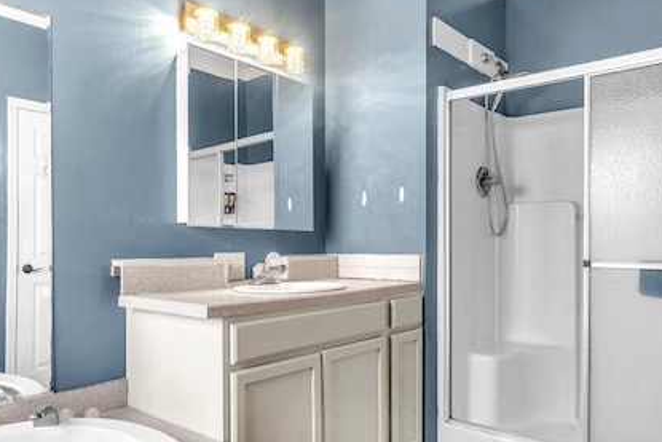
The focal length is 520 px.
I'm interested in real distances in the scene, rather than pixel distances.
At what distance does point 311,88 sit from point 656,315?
192 centimetres

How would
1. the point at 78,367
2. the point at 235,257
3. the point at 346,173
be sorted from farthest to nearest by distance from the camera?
the point at 346,173
the point at 235,257
the point at 78,367

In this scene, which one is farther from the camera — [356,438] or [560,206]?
[560,206]

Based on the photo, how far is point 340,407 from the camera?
2.01 meters

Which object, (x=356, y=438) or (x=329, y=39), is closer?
(x=356, y=438)

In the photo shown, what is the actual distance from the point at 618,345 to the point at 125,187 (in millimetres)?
2050

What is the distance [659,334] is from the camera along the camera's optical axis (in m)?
2.01

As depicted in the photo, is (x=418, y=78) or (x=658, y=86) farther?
(x=418, y=78)

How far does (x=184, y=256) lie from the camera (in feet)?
7.12

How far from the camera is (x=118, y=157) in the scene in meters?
1.95

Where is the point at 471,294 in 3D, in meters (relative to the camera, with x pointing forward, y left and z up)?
(2.82, -0.76, -0.40)

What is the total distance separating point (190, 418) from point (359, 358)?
2.44 feet

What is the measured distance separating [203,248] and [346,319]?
2.35 feet

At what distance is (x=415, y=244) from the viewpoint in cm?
255

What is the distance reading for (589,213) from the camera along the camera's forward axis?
218cm

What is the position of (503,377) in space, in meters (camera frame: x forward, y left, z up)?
(2.65, -0.89, -0.81)

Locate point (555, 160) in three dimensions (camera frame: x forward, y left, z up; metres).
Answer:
(3.20, -1.36, 0.36)

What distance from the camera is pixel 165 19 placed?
2153 millimetres

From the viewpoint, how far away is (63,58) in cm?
180

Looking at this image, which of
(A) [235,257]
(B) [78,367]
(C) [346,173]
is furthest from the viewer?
(C) [346,173]

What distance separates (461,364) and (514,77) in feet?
4.90

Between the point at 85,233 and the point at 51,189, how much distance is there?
7.6 inches

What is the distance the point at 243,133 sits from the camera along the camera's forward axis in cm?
244
